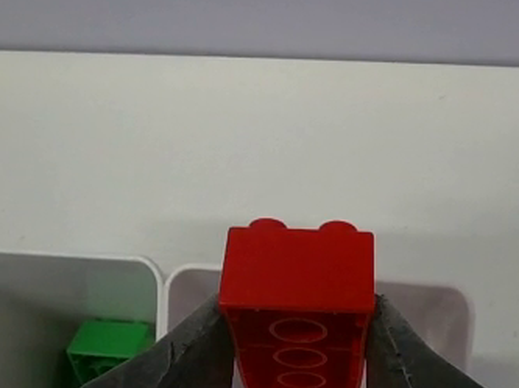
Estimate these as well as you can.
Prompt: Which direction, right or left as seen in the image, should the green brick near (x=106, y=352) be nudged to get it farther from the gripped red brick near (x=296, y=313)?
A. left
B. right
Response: A

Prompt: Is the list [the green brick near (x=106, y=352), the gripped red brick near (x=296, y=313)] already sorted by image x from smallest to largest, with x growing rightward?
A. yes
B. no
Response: A

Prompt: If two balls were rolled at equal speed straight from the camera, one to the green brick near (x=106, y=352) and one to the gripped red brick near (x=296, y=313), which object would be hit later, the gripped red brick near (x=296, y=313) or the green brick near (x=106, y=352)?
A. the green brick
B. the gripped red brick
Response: A

